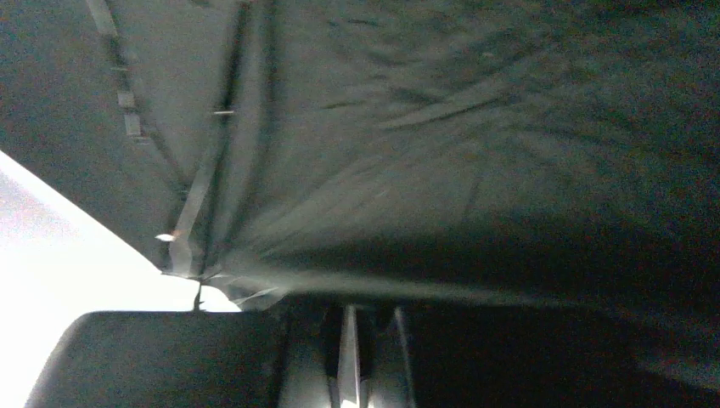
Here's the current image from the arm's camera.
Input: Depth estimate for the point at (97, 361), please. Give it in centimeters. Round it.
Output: 3
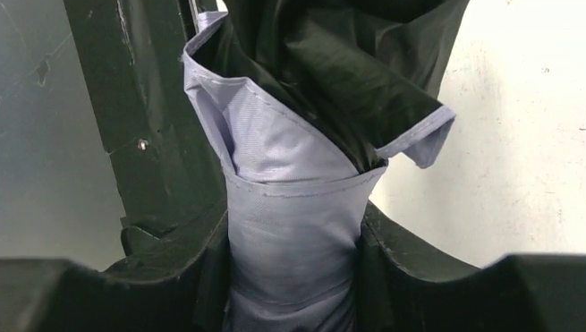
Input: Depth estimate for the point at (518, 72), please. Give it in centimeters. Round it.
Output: 22
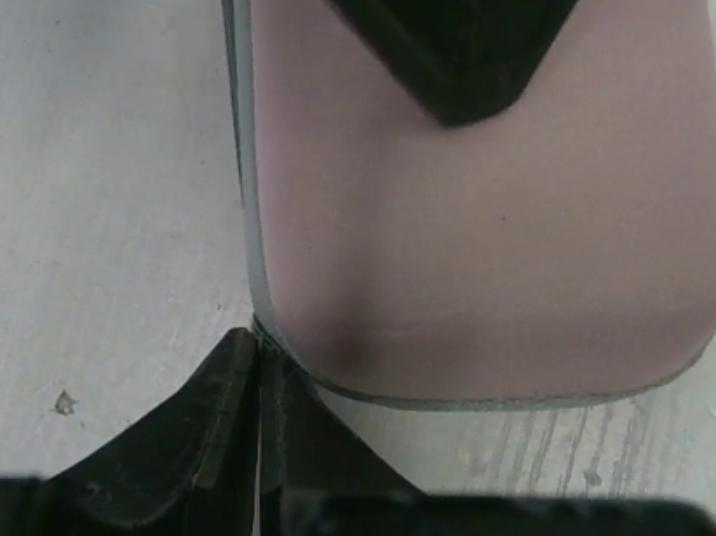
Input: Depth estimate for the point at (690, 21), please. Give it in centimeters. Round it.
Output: 11
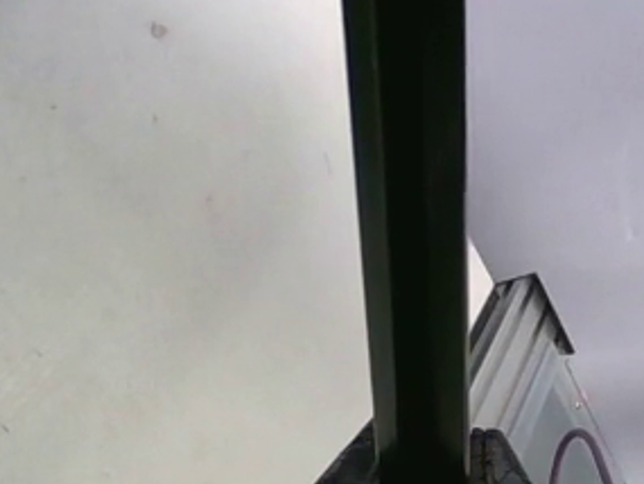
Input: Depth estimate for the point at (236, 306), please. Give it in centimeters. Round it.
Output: 58
